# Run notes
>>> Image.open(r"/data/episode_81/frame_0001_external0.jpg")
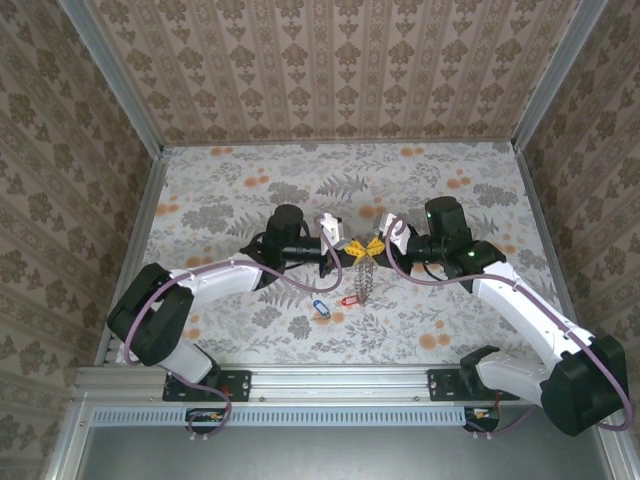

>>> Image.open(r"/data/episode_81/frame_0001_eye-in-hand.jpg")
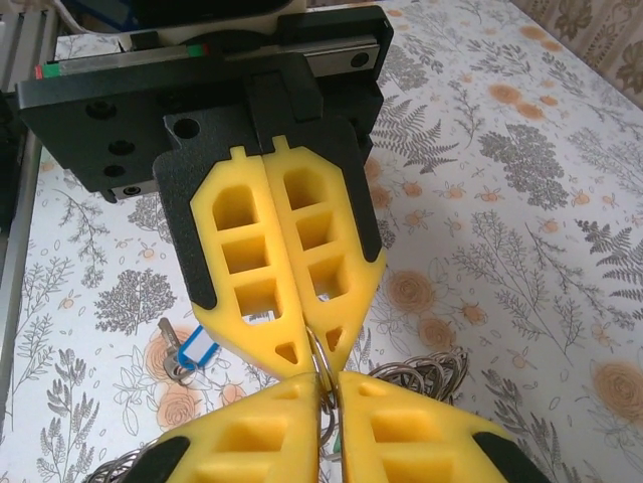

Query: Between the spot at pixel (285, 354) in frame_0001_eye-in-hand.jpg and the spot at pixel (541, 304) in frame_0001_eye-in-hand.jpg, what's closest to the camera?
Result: The spot at pixel (285, 354) in frame_0001_eye-in-hand.jpg.
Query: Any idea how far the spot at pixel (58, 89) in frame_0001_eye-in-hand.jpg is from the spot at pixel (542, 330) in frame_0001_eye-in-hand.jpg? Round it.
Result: 0.35 m.
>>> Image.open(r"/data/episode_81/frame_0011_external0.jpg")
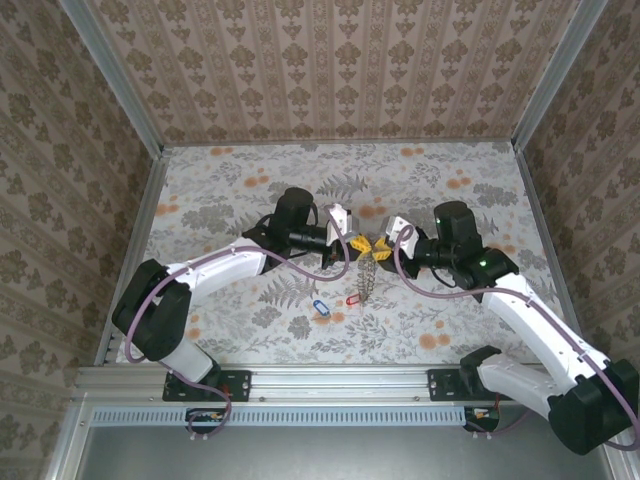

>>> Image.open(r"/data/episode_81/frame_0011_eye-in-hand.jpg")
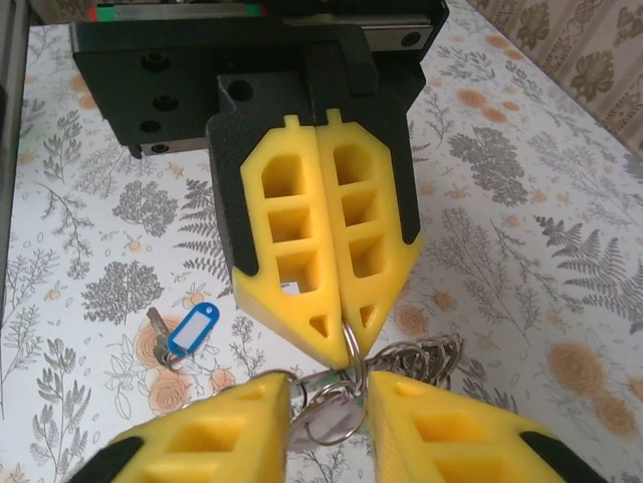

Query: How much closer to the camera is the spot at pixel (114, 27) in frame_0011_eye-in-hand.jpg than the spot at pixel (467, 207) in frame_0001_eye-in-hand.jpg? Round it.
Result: 0.30 m.
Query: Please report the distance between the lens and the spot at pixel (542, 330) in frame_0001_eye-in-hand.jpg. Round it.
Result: 0.32 m.
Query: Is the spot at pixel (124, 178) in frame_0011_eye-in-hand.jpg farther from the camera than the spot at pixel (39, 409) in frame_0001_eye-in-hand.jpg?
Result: Yes.
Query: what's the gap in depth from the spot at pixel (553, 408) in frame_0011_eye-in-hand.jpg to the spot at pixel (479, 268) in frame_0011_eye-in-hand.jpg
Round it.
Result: 0.07 m.
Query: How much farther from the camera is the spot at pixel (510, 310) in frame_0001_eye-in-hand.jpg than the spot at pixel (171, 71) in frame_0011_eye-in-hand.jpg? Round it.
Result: 0.23 m.
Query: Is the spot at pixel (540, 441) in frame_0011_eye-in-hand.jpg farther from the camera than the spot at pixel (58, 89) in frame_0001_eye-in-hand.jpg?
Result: No.
